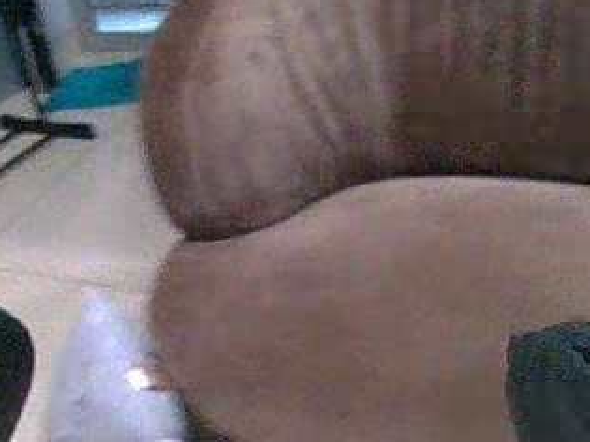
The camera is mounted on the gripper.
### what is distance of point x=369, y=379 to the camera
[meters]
About 0.698 meters.

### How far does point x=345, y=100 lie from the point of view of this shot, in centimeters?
Point x=345, y=100 sits about 98.2 centimeters away.

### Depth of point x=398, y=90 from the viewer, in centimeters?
Looks like 99.4 centimeters.

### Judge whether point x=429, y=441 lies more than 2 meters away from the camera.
No.

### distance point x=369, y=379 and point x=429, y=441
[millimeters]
roughly 80 millimeters

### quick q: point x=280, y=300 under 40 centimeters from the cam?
No.

